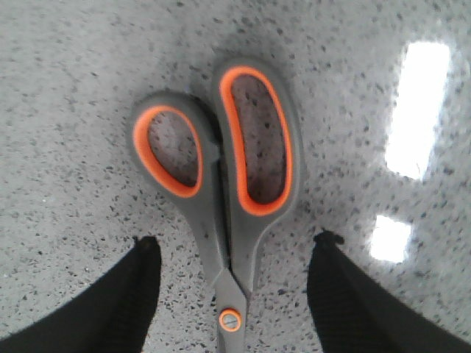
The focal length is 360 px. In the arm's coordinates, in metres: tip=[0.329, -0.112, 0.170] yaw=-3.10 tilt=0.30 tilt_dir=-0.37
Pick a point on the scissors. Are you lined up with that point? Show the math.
Scissors: pixel (229, 227)
Where the gripper would land: (261, 214)
Offset right in the picture ≈ -0.016 m
Offset up in the picture ≈ -0.010 m
Picture right, in the arm's axes = (cos(yaw), sin(yaw)) = (cos(-3.10), sin(-3.10)) = (-0.999, -0.042)
Picture up, in the arm's axes = (-sin(yaw), cos(yaw)) = (0.042, -0.999)
Move = offset right × picture right + offset up × picture up = -0.016 × (-0.999, -0.042) + (-0.010) × (0.042, -0.999) = (0.016, 0.011) m
New position = tip + move = (0.329, -0.112) + (0.016, 0.011) = (0.345, -0.101) m
Length of the move = √(0.016² + 0.011²) = 0.019 m
Lined up (within 0.02 m)? 0.019 < 0.02, so yes
